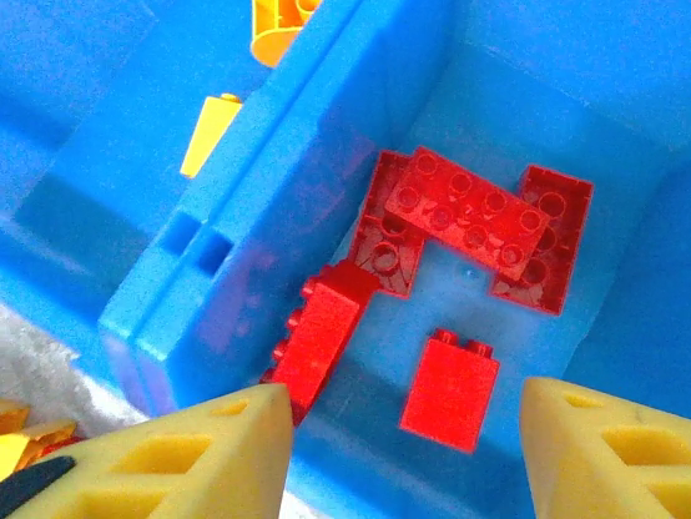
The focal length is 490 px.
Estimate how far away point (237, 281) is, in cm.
14.3
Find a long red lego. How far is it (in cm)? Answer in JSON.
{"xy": [439, 197], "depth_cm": 20.4}
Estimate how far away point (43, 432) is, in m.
0.210
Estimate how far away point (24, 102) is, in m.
0.229
